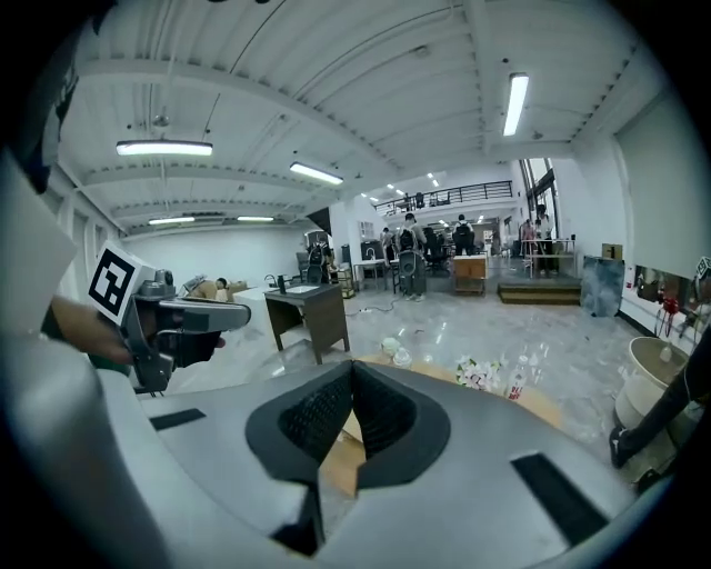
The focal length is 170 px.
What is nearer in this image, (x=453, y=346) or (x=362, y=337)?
(x=453, y=346)

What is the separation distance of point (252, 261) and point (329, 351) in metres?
4.96

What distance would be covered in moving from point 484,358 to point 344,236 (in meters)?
4.56

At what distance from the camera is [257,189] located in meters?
3.38

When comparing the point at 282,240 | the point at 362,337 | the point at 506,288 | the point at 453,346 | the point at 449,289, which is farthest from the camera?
the point at 282,240

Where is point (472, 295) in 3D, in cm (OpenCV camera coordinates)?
(229.8, 27.0, 287.8)

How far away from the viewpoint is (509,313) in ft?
6.16

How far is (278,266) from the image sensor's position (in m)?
5.84

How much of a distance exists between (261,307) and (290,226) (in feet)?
15.22

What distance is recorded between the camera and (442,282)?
3.39 m

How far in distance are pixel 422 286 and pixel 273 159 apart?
3.72 m

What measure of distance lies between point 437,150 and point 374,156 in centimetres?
123.7

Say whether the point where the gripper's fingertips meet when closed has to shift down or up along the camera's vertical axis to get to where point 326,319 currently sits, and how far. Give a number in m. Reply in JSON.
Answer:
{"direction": "down", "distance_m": 0.298}

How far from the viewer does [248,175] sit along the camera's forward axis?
8.373 ft

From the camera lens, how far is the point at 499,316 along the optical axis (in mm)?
1898

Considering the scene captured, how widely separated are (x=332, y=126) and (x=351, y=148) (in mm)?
790

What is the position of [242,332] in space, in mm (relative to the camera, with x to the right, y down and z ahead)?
(-1932, 896, 2542)

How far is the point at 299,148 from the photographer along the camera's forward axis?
2.22m

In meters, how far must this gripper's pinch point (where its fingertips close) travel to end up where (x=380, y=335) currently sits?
2.07

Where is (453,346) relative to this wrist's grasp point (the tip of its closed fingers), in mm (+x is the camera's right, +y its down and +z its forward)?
(1041, 624, 1436)

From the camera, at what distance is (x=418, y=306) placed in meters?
2.83

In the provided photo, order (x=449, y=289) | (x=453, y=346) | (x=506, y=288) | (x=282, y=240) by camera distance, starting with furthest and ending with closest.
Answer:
(x=282, y=240) → (x=449, y=289) → (x=506, y=288) → (x=453, y=346)

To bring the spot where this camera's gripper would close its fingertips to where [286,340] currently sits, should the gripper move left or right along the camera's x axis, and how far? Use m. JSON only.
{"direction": "left", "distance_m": 0.935}

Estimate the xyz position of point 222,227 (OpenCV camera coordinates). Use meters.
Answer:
(-4.147, -1.700, 4.387)

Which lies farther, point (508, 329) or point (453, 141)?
point (453, 141)

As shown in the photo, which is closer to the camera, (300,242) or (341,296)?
(341,296)

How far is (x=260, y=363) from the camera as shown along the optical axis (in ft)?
5.38
